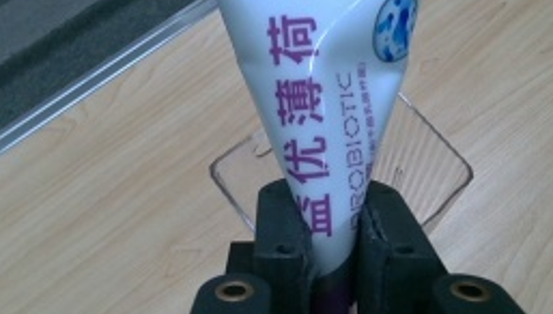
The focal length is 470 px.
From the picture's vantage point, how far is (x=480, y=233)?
32.8 cm

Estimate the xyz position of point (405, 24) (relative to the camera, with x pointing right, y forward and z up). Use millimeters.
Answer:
(21, 79, 22)

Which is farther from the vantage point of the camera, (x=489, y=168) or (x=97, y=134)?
(x=97, y=134)

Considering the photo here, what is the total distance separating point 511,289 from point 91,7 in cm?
132.7

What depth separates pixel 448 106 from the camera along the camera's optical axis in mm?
381

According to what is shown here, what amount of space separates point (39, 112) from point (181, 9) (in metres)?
0.457

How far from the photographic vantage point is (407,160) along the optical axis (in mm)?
283

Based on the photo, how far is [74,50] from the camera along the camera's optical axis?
1261 millimetres

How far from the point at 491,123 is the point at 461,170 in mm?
149

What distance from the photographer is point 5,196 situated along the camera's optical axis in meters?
0.383

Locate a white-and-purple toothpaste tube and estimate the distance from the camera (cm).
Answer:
(328, 72), 7.8 cm

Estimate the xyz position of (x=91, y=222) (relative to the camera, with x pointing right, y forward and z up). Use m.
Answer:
(-0.146, 0.364, -0.052)

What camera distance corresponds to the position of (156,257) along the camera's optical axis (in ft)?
1.133

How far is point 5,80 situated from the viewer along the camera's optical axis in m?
1.234

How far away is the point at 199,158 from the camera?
382mm

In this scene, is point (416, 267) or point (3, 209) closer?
point (416, 267)

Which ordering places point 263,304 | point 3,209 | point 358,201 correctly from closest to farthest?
point 263,304, point 358,201, point 3,209

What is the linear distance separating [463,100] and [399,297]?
340 mm
